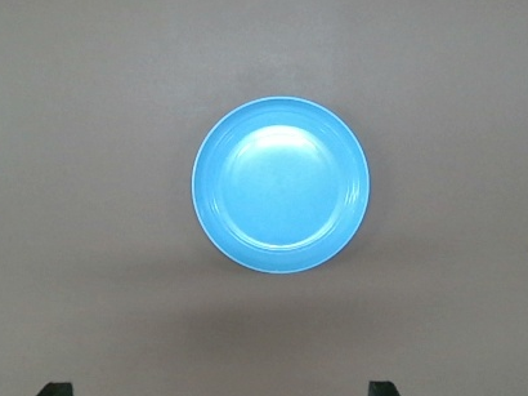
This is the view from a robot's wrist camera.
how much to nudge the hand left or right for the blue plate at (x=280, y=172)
About 4.0 cm right, I think.
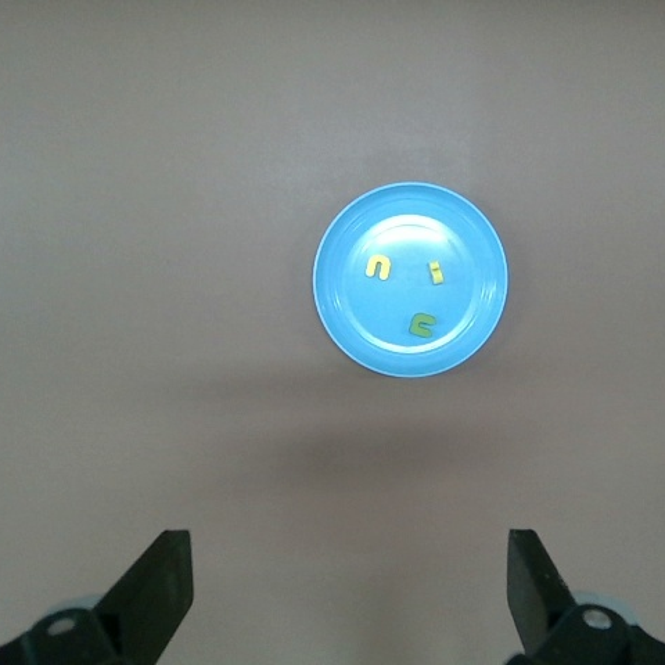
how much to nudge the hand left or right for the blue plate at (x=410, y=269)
About 3.6 cm right, I think.
